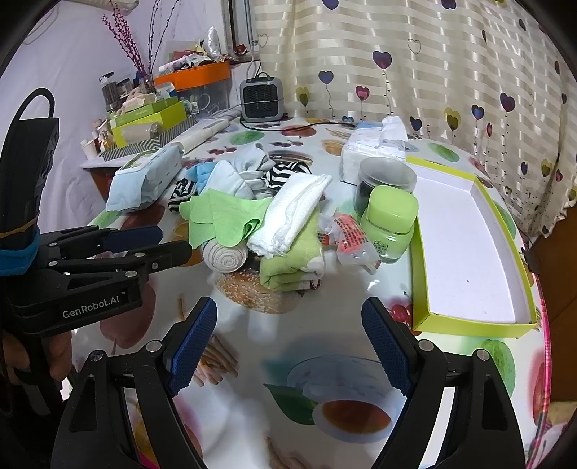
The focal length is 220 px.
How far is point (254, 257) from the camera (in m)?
0.225
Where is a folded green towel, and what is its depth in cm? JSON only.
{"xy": [292, 263], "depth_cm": 17.8}
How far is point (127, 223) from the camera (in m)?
0.287
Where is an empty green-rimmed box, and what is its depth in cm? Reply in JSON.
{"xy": [466, 245], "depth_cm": 21.3}
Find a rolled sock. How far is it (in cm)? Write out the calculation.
Position in the image: (225, 254)
Edges: (202, 255), (247, 257)
Size in pixels = sqrt((247 - 202)**2 + (257 - 255)**2) = 45 px
Real size ~ 4.0 cm
Depth = focal length * real size / size in pixels = 220 * 4.0 / 45 = 19.6 cm
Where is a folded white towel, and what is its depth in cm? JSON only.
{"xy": [292, 212], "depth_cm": 18.5}
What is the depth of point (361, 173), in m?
0.229
